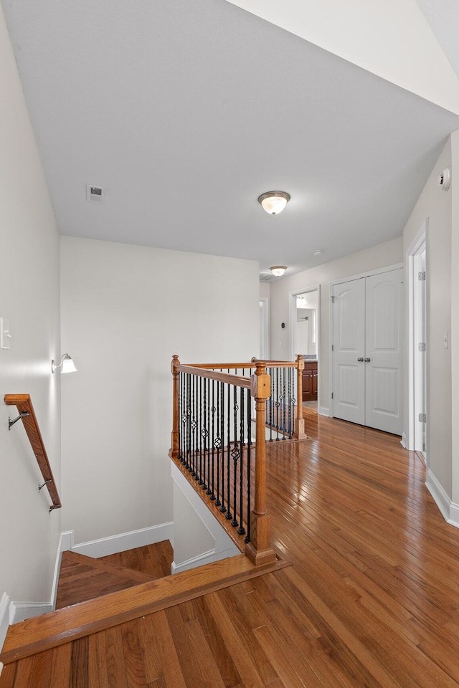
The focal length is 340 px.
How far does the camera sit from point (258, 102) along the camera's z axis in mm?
1861

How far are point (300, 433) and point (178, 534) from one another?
171 cm

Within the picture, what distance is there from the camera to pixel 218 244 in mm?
4332

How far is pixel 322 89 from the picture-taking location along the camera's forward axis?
69.1 inches

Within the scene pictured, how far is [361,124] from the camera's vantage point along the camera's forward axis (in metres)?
2.02

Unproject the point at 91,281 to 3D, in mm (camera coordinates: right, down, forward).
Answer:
(-1650, -750, 4090)

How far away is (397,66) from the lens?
1735 mm

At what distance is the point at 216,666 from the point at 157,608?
0.37 metres

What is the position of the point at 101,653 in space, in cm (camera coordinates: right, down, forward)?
(-47, 113, 125)

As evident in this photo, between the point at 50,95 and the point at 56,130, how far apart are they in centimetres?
31

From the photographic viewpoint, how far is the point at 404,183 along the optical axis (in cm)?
277

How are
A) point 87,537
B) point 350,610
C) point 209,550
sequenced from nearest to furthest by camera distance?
point 350,610 < point 209,550 < point 87,537

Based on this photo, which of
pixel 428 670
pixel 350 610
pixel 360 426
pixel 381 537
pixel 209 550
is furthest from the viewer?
pixel 360 426

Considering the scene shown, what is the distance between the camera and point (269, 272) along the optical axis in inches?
233

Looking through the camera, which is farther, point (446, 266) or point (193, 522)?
point (193, 522)

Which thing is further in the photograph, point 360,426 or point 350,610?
point 360,426

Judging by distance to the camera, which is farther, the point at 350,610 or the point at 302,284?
the point at 302,284

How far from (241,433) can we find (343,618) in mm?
989

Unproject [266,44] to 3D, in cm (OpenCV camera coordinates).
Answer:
(16, -132, 151)

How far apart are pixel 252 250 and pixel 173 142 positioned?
2504 mm

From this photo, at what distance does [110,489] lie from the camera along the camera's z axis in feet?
13.4

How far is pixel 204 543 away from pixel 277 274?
13.0ft

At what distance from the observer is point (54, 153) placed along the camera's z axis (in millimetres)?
2340
